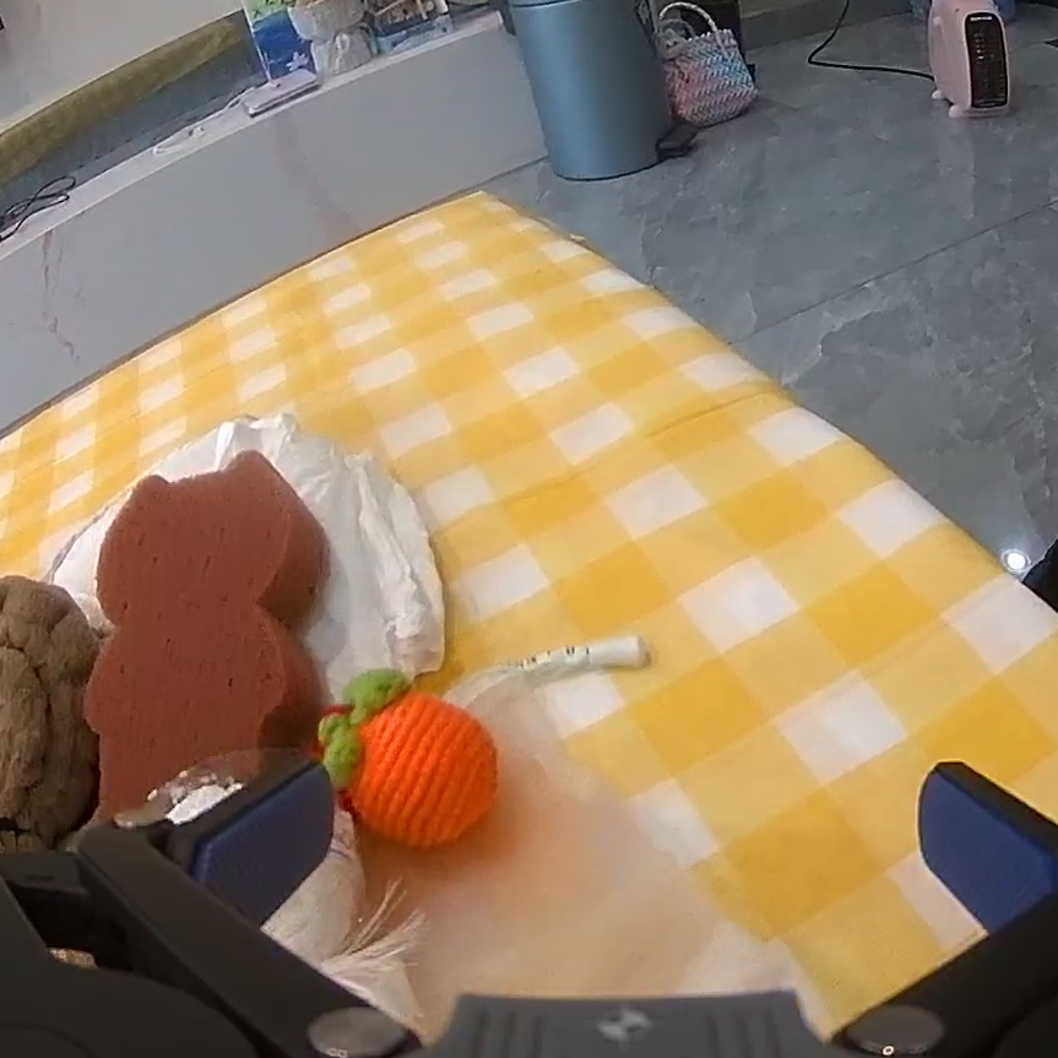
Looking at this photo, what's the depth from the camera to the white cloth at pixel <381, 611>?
around 28 centimeters
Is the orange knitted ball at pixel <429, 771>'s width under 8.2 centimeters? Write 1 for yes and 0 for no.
1
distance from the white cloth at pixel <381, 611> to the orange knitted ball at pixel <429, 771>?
around 8 centimeters
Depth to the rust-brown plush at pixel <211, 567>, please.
around 26 centimeters
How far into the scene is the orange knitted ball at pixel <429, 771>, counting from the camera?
around 22 centimeters
